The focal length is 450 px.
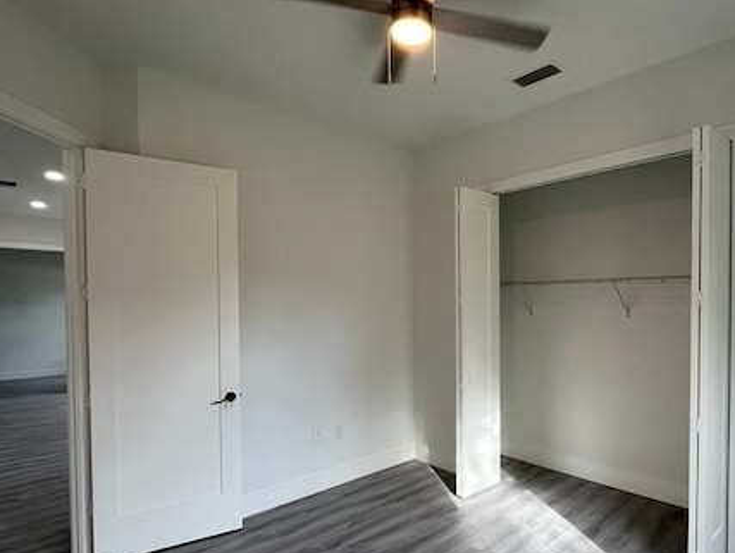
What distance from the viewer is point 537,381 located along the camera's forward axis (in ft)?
12.5

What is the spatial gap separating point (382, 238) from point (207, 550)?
2621 mm

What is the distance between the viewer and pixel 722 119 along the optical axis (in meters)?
2.24

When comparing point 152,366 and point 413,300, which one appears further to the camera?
point 413,300

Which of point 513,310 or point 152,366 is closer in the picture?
point 152,366

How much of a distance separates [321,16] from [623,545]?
3382 millimetres

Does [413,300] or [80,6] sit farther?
[413,300]

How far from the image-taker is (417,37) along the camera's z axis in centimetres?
185

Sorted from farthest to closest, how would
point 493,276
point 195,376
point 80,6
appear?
1. point 493,276
2. point 195,376
3. point 80,6

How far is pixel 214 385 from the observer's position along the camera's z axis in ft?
9.96

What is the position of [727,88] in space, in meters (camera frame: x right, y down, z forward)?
(1.95, -1.01, 2.23)

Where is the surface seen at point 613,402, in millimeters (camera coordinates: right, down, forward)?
(1970, 1006, 3241)

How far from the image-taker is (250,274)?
11.1 feet

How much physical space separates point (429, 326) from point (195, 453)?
2.07m

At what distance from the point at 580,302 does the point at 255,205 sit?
2649 millimetres

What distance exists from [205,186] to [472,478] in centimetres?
276

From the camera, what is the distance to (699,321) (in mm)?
1962

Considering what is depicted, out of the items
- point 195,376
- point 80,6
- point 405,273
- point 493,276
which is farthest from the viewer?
point 405,273

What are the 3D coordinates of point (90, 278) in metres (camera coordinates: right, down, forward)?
(-1.48, 0.03, 2.77)

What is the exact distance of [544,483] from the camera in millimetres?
3337

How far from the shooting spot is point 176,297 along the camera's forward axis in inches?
117

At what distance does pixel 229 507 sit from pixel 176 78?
2758 mm

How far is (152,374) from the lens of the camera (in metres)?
2.88
